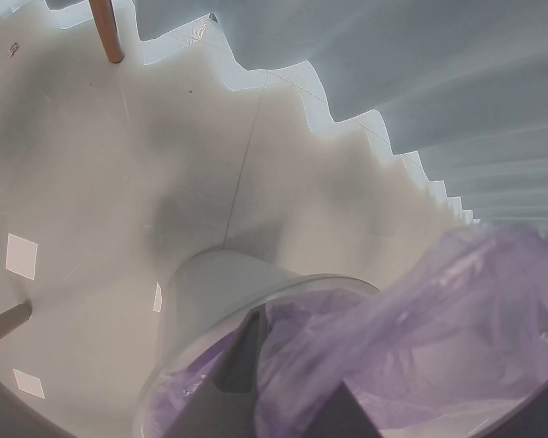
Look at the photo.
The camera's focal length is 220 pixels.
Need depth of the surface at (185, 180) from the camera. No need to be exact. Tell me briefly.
That's 313 mm.
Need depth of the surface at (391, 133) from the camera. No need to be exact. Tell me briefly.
Its depth is about 480 mm.
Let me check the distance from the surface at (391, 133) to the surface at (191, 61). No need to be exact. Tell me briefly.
Looks like 480 mm.
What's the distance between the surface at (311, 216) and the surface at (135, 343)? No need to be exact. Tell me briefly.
Somewhere around 387 mm.
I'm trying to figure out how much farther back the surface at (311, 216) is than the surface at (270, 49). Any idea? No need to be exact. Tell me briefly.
Something like 162 mm.
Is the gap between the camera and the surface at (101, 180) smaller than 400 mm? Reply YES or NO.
YES.
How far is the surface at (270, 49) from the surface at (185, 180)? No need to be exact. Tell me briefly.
They're about 239 mm apart.
